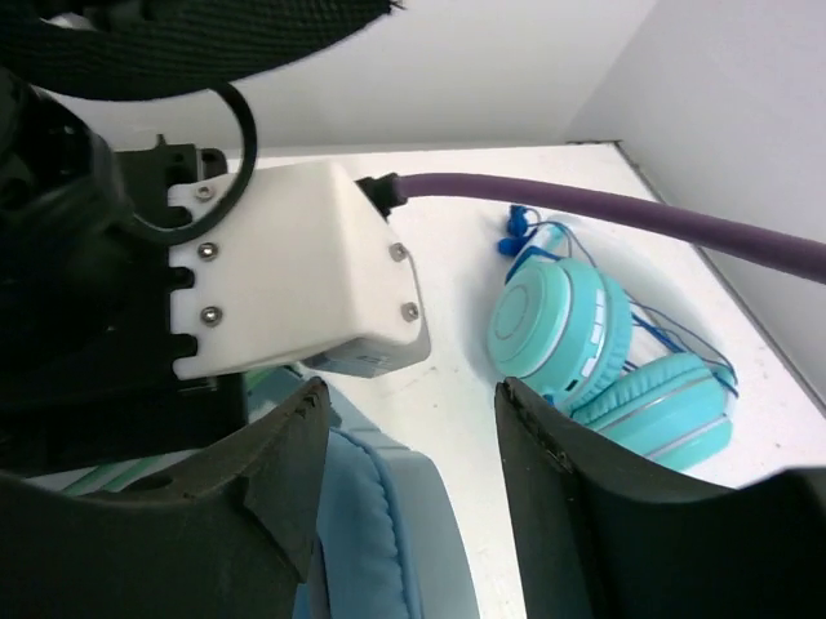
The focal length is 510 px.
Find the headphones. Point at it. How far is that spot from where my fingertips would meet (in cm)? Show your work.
Where the fingertips would meet: at (412, 392), depth ~ 14.9 cm
Headphones: at (563, 321), depth ~ 25.7 cm
Forward = object depth - fingertip depth = 25.7 - 14.9 = 10.8 cm
Right of the fingertips ~ 7.5 cm
Down from the fingertips ~ -1.9 cm
Total distance = sqrt(forward**2 + right**2 + down**2) = sqrt(10.8**2 + 7.5**2 + (-1.9)**2) = 13.3 cm
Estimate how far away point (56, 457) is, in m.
0.130
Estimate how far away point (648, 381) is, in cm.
25.0
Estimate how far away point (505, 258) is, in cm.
36.8
